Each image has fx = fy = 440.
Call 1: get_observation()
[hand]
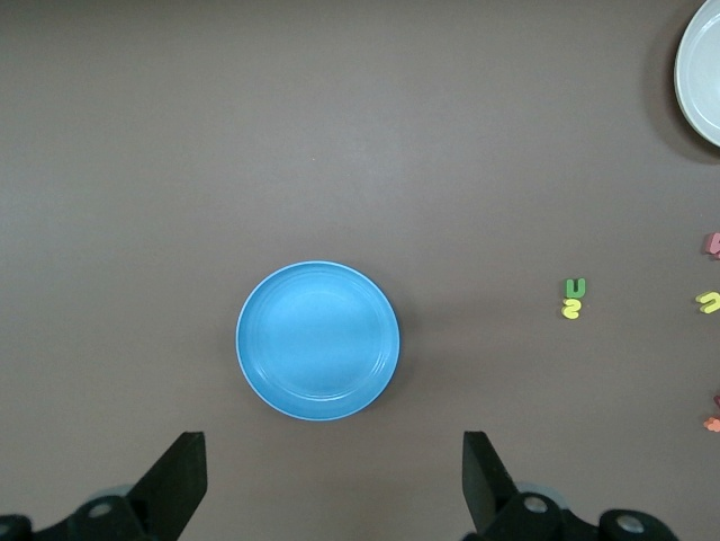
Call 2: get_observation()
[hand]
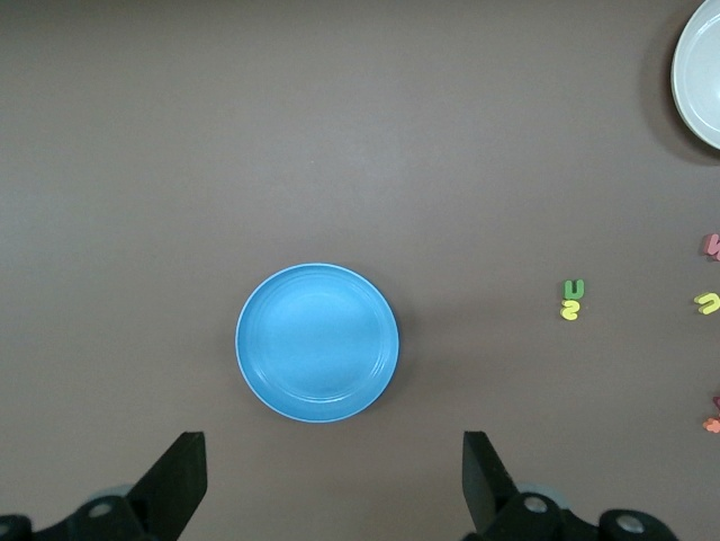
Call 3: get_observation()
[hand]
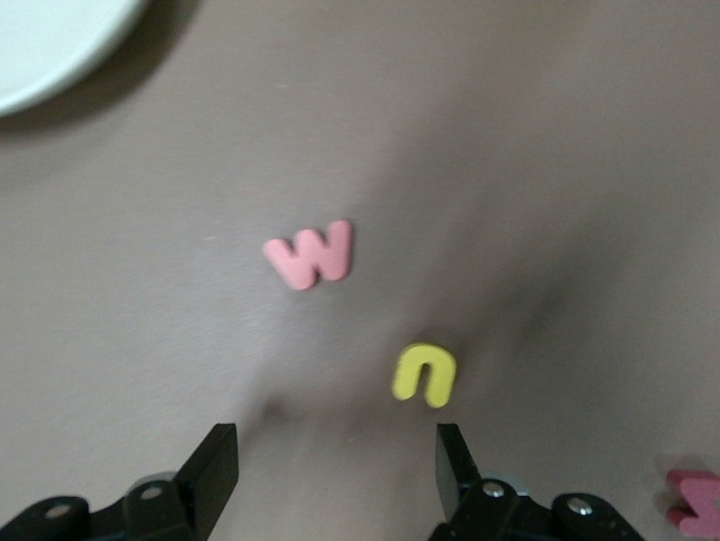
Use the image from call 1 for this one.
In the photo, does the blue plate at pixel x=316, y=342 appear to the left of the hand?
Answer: Yes
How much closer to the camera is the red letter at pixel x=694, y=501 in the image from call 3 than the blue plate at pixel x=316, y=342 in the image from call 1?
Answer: 36.2 cm
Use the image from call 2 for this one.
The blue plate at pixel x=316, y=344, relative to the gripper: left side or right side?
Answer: Left
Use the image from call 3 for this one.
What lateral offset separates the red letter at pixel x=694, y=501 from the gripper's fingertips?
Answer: Right 15.0 cm
